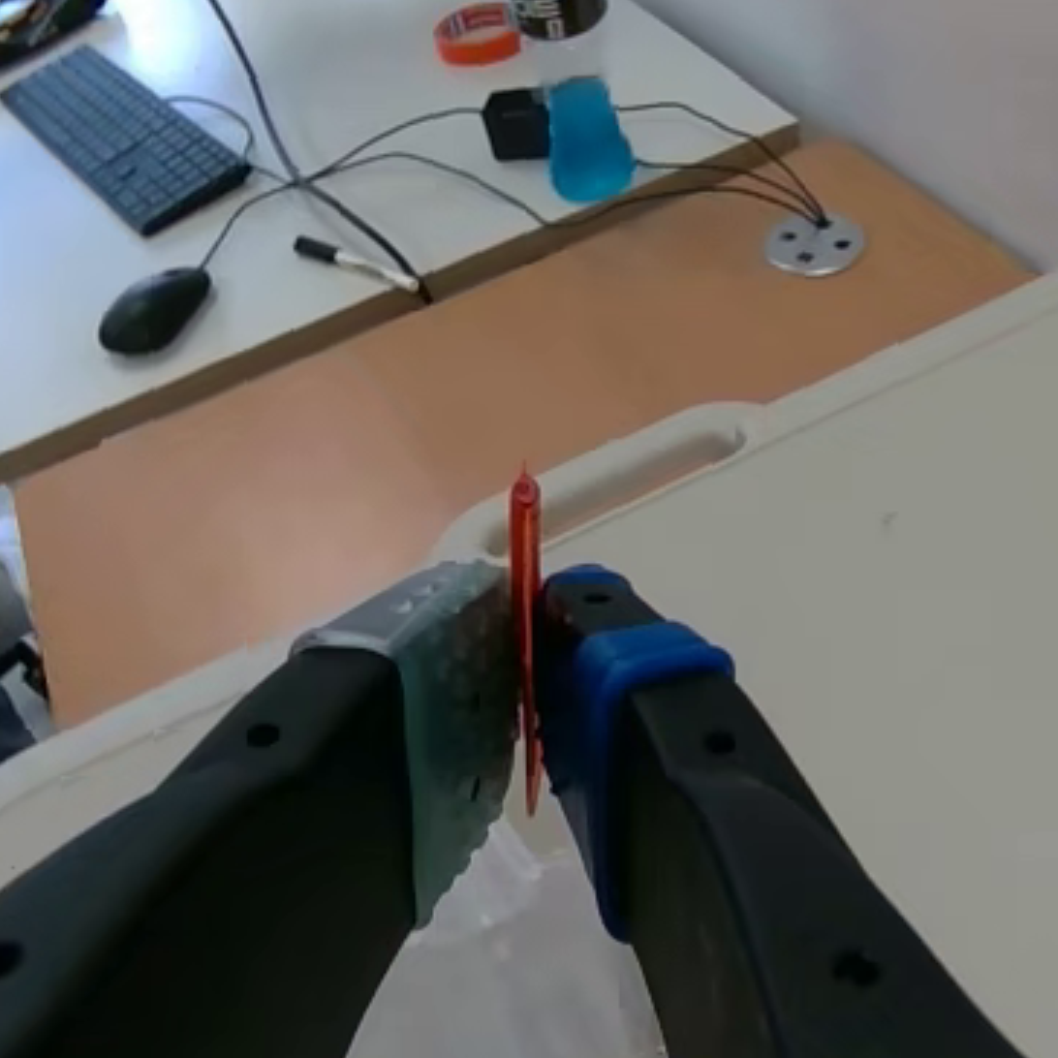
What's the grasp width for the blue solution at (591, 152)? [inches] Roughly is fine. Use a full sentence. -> The physical width of the blue solution at (591, 152) comes out to 2 in.
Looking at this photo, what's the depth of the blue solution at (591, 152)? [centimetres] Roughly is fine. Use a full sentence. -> Seen from the camera, the blue solution at (591, 152) lies at a depth of 90 cm.
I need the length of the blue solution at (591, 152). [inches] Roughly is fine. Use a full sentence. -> At its longest, the blue solution at (591, 152) measures roughly 4 in.
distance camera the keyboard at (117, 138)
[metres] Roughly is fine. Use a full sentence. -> In this image, the depth of the keyboard at (117, 138) is roughly 1.07 m.
